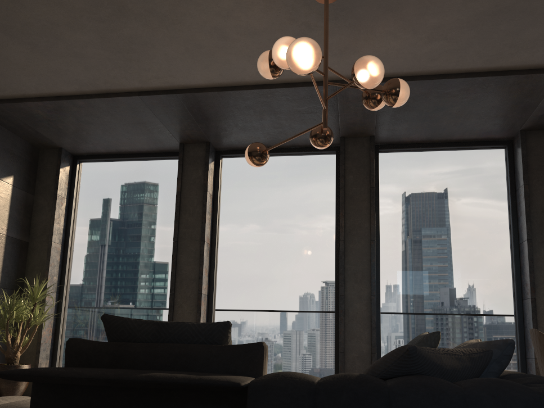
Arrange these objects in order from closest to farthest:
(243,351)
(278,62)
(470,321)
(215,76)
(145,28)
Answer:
1. (243,351)
2. (278,62)
3. (145,28)
4. (215,76)
5. (470,321)

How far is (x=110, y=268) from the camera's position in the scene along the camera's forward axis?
6.08 meters

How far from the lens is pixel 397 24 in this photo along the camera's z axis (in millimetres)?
3858

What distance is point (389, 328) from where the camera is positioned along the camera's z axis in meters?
5.36

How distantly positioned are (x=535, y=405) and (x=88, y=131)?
18.0 ft

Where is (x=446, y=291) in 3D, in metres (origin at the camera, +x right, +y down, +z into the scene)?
(1.92, 0.96, 5.37)

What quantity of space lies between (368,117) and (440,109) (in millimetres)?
705

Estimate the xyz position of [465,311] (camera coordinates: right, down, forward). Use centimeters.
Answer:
(209, 116, 528)

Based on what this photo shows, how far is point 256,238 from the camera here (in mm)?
5885

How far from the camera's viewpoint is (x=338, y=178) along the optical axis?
588 cm

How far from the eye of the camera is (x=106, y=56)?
173 inches

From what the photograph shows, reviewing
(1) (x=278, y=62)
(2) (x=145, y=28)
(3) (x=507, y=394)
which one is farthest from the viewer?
(2) (x=145, y=28)

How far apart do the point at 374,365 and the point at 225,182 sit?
183 inches

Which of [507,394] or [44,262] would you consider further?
[44,262]

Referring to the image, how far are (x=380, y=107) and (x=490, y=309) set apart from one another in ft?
9.31

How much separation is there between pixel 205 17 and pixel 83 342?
9.09 ft

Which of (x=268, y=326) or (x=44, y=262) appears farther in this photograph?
(x=44, y=262)

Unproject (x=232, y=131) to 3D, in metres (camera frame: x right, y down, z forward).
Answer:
(-0.44, -0.81, 5.68)

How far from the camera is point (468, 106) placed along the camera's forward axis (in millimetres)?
4955

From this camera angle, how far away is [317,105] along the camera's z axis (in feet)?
16.5

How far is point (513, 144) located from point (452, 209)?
0.99m

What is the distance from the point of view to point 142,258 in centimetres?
605
